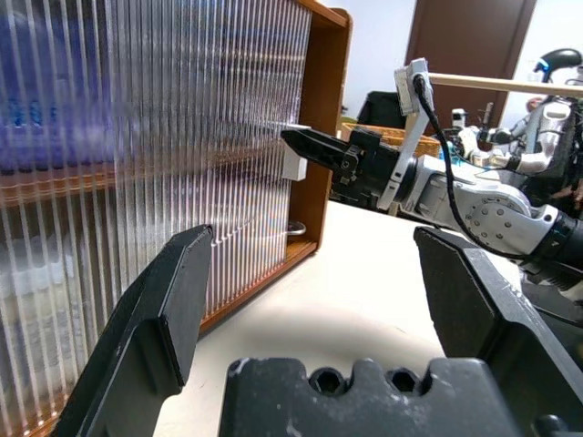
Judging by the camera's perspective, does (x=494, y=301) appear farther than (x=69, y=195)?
No

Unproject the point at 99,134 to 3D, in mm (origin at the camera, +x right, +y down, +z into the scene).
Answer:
(-103, -46, 190)

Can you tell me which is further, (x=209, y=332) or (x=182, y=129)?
(x=209, y=332)

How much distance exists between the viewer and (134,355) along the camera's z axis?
0.208 feet

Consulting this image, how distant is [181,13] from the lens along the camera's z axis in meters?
0.211

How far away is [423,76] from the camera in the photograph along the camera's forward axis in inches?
10.86

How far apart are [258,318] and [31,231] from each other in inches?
9.09

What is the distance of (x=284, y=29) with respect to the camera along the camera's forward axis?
12.11 inches

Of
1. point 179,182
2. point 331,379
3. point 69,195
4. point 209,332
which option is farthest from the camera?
point 209,332

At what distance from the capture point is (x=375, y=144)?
32.9 cm

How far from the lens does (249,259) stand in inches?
13.91

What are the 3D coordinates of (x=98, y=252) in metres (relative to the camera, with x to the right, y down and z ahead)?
(-0.112, 0.019, 0.206)

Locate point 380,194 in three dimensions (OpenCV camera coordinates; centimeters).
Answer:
(8.4, -2.5, 33.9)

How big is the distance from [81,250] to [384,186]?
0.820 ft

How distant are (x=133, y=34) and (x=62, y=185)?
8.9cm

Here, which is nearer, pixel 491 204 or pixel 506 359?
pixel 506 359

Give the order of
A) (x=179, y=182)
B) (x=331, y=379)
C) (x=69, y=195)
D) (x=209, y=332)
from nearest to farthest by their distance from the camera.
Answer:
(x=331, y=379) < (x=69, y=195) < (x=179, y=182) < (x=209, y=332)

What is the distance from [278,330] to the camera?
34.7cm

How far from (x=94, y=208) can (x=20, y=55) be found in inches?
3.12

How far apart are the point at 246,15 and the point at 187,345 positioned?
10.05 inches

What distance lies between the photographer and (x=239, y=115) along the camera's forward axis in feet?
0.937

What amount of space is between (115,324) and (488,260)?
8.0 cm

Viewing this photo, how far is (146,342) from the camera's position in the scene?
0.066m
